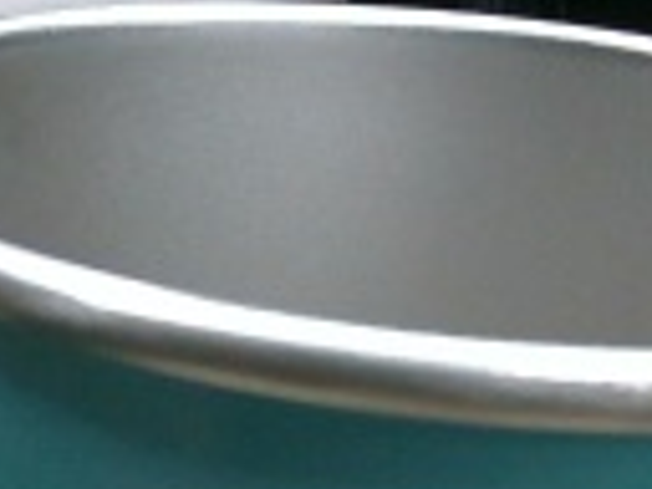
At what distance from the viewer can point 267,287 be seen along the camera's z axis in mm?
130

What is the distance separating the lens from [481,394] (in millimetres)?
44

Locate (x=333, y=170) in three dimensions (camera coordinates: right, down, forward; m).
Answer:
(0.001, -0.008, 0.131)

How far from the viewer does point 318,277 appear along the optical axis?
0.133m

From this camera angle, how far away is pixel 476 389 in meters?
0.045

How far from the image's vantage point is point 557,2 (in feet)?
4.837

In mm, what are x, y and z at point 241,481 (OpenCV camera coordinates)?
(-4, 11, 49)

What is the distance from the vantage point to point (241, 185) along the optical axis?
0.126 metres

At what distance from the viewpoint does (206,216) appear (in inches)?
4.85

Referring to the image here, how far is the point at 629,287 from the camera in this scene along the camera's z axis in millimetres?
122

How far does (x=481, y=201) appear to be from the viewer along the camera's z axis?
0.434ft
